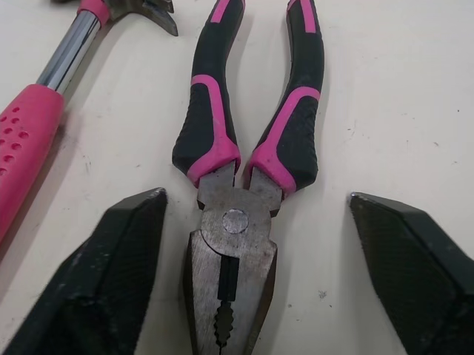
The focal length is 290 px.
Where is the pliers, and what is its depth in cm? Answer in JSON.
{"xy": [231, 258], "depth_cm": 7.8}
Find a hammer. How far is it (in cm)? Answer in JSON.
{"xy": [30, 118], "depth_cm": 9.9}
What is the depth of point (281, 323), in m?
0.087
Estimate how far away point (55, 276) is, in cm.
5.8
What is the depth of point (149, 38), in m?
0.134
